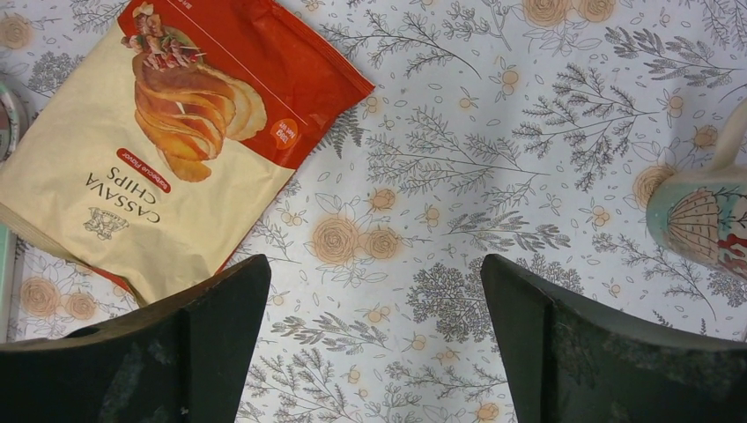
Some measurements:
- fingertip distance (the shell-patterned pale mug near x=696, y=209): 256 millimeters
- the handle near x=729, y=143 depth along approach from the fingertips: 119 millimeters
- gripper lateral delta to the handle near x=729, y=143: Right 238 millimeters
